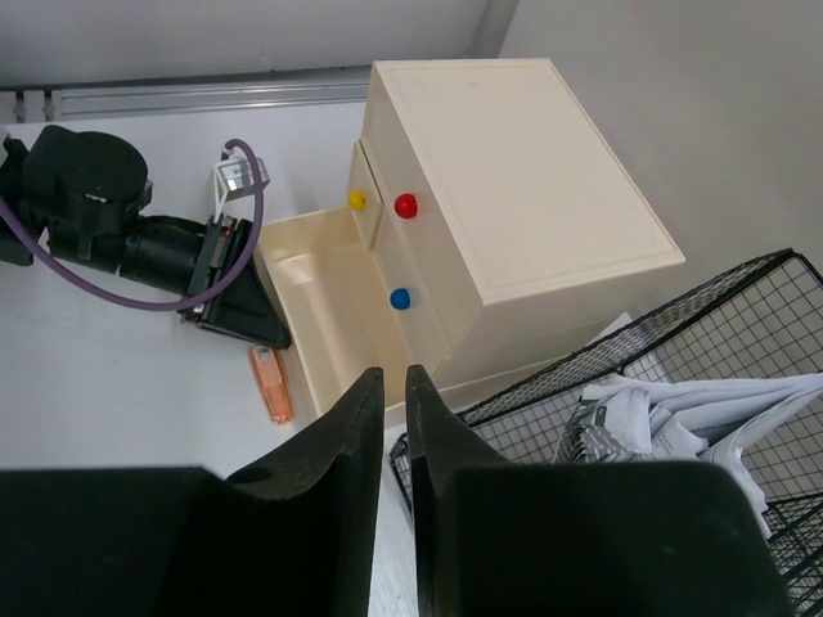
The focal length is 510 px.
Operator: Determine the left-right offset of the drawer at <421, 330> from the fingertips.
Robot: right: 1.2 cm
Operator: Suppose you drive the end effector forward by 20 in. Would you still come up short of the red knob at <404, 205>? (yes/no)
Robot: no
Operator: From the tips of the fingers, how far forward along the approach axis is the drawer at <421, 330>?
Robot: approximately 17.6 cm
